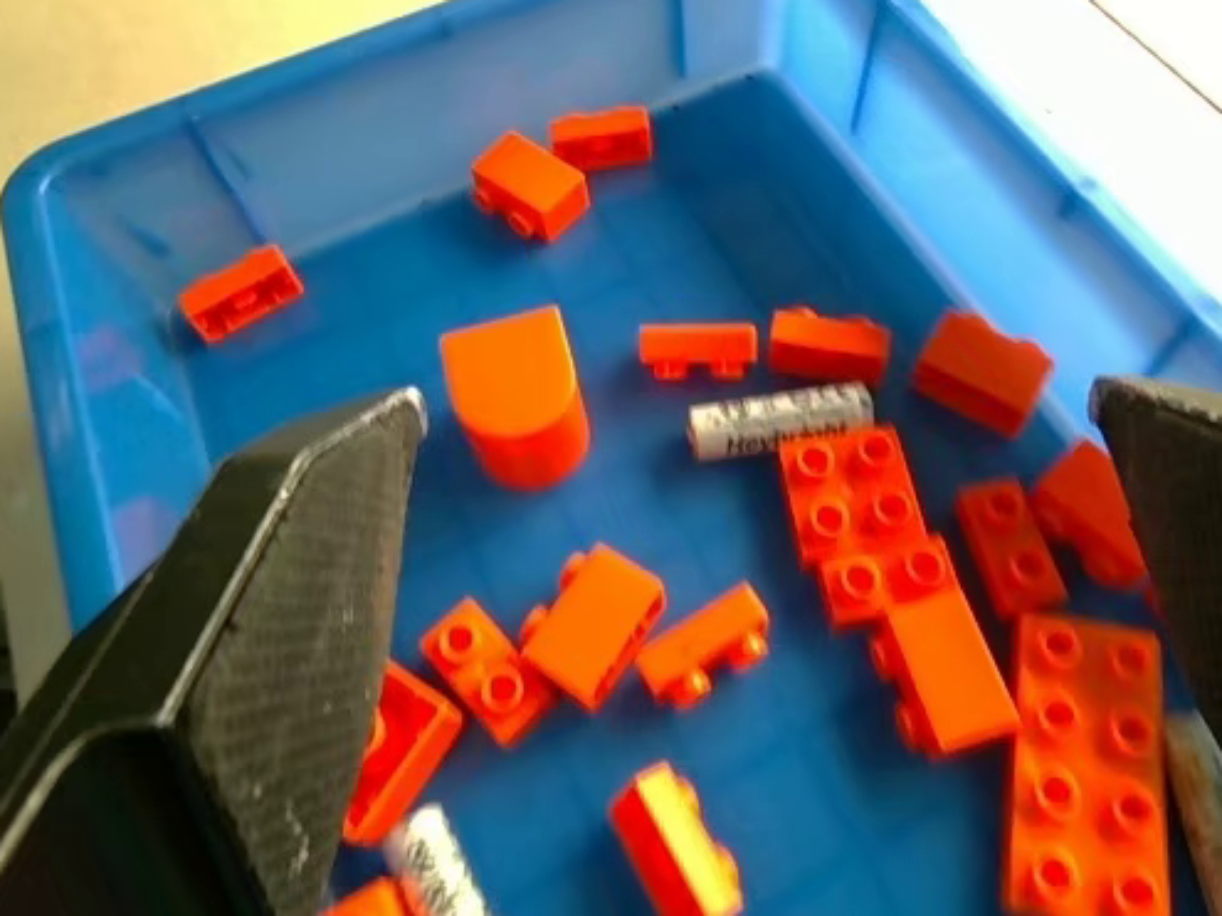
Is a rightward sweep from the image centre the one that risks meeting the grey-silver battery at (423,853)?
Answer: no
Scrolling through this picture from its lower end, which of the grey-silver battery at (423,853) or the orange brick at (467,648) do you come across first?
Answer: the grey-silver battery
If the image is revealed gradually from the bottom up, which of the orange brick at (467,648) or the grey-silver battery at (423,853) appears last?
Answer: the orange brick
